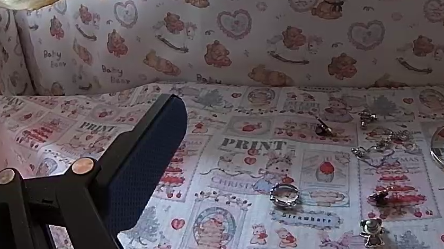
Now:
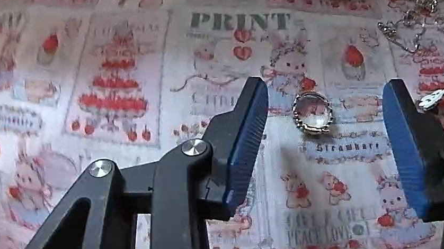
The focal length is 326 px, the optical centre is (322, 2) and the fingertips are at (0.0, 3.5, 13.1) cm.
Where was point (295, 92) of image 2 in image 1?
[277, 183]
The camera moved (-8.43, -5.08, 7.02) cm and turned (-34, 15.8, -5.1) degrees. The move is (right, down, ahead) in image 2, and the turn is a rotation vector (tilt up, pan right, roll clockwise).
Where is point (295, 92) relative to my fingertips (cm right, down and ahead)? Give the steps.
Same point in image 1: (277, 183)
Lens distortion: too large to triangulate
Depth ≈ 15.0 cm
Right of the camera ≈ -1.2 cm
Down from the camera ≈ 4.3 cm
Offset = (right, down, depth) - fingertips = (-1.2, 4.3, 15.0) - (0.0, 3.5, 13.1) = (-1.2, 0.8, 1.9) cm
Between the fingers? no
